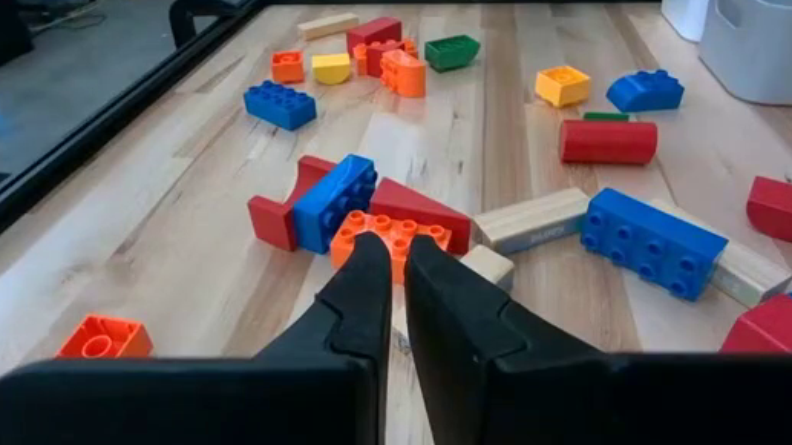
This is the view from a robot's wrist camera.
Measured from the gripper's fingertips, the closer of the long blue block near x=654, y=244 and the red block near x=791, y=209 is the long blue block.
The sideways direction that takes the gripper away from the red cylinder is left.
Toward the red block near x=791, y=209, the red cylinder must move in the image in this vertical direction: down.
